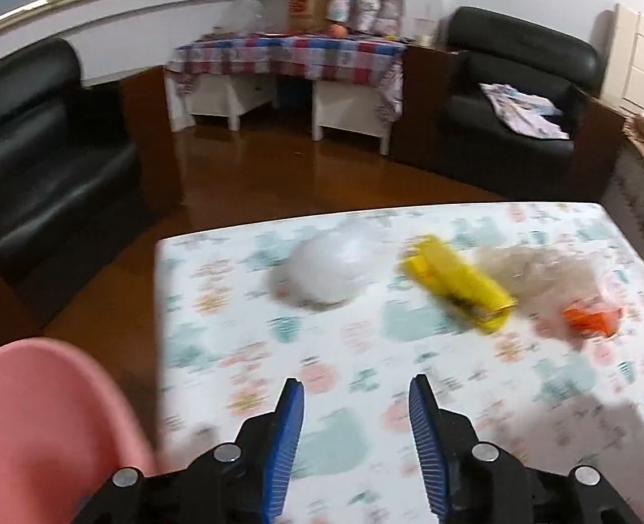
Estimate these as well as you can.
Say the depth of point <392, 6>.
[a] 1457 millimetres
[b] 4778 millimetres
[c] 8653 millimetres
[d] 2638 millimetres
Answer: a
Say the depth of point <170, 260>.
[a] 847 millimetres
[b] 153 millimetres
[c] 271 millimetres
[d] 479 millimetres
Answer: c
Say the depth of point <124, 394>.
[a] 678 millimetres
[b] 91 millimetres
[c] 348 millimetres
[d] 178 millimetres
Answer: a
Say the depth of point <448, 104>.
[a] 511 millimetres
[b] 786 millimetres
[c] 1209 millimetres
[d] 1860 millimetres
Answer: c
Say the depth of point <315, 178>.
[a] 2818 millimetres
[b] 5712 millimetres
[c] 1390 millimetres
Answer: c
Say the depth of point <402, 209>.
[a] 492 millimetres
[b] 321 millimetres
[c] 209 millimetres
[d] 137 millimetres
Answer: b
